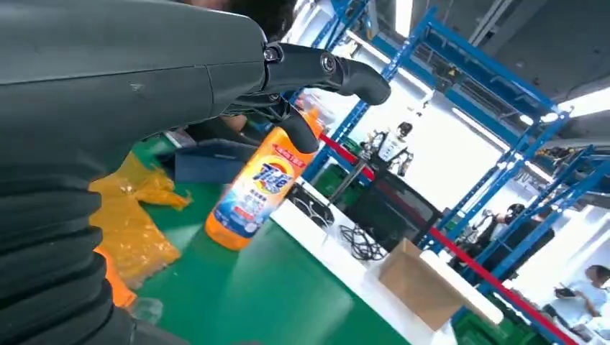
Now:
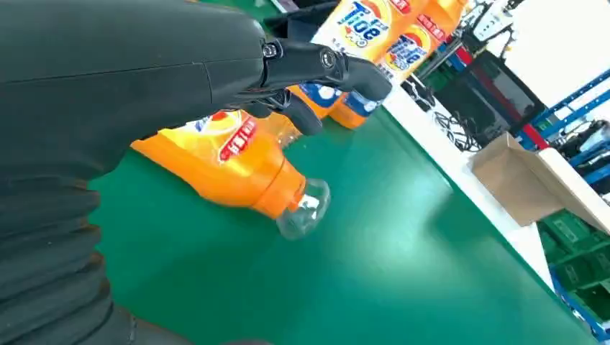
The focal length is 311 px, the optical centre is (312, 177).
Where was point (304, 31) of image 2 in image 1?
[197, 164]
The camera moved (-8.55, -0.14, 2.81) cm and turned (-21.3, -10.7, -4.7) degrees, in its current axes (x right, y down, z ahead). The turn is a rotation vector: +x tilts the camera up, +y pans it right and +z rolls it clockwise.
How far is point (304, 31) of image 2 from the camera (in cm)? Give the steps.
Same point in image 1: (197, 164)
Lens distortion: small
Corrected for the turn = (197, 164) rotated by (21.3, 10.7, 4.7) degrees = (259, 37)
Disparity in x = 259 - 304 = -45 px
Pixels from centre = 259 - 312 = -53 px
Depth = (focal length * move right - pixels from centre * move ahead) / disparity = (311 * (-8.55) - (-53) * 2.81) / (-45) = (-2659.05 - (-148.93)) / (-45) = -2510.12 / (-45) = 55.8 cm
